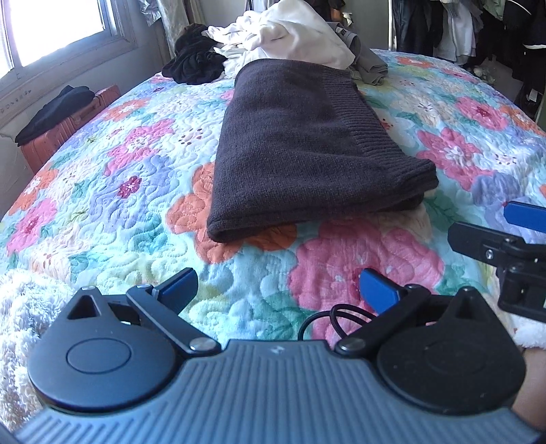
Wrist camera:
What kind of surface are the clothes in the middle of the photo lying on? A fabric-covered surface, like a bed
Taking depth into account, what's the distance between pixel 96,310 and the flowered quilt at 113,178? A rough figure will do. Tell me briefly. They're about 39 centimeters apart.
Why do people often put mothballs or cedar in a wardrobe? They help keep away moths, whose larvae eat holes in wool and other natural fibres.
Pixel 132,232 — depth? A rough figure will do. Tell me briefly. It's roughly 28 centimeters from the lens.
depth check: the point at 307,143 beyond the flowered quilt at 113,178? True or false? false
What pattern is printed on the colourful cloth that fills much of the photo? Large flowers
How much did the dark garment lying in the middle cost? The photo can't tell me that, as no price is shown.
